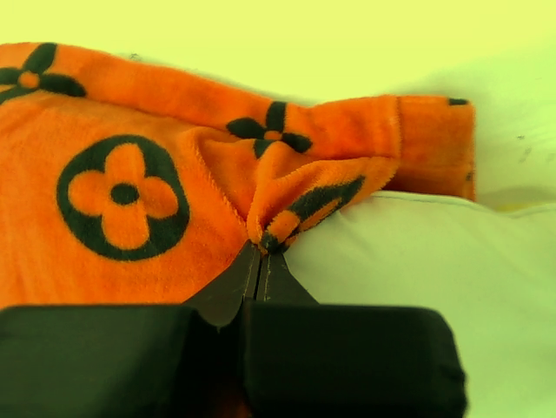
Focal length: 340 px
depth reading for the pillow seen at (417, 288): 16.0 cm.
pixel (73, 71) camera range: 20.7 cm.
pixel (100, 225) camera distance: 16.9 cm.
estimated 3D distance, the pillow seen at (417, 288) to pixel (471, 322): 2.9 cm.
